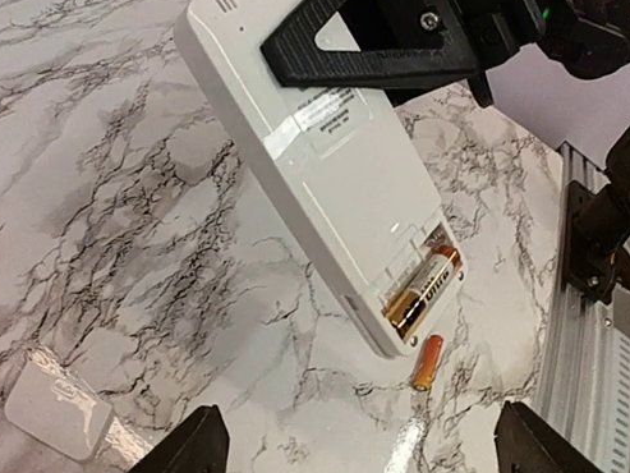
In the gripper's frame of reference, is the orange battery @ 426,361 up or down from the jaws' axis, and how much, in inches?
It's 4.8in down.

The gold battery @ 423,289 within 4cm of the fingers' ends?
No

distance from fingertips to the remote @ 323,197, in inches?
2.6in, roughly.

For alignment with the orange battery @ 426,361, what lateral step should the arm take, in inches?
Close to 1.8in to the right.

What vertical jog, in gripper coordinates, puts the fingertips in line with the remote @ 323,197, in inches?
The gripper should go 1.4in up.

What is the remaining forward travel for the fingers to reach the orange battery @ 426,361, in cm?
Roughly 14.8cm.

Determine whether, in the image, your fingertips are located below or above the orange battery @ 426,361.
In the image, the fingertips are below the orange battery @ 426,361.

